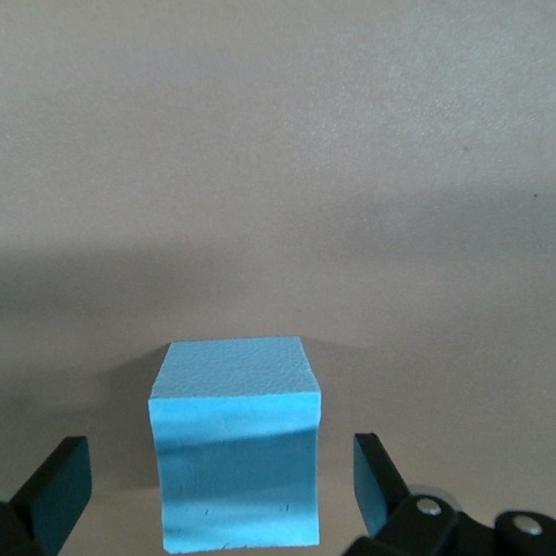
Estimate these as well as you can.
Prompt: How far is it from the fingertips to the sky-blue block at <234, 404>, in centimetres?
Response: 2.6

